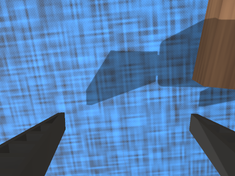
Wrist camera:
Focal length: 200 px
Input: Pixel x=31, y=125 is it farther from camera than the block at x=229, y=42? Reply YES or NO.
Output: YES
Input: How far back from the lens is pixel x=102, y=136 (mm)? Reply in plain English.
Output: The camera is 172 millimetres from pixel x=102, y=136.
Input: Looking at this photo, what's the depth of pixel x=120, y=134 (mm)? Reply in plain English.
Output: It's roughly 171 millimetres from the lens.
